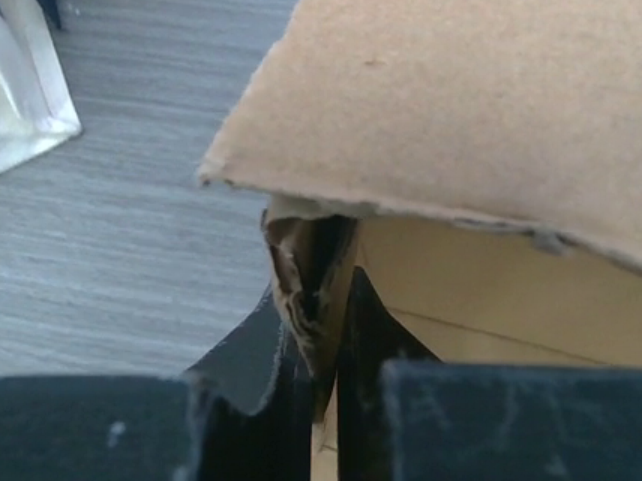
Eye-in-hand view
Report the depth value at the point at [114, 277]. 25.5 centimeters
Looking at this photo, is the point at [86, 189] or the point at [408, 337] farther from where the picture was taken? the point at [86, 189]
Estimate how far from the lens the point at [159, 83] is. 29.0 centimeters
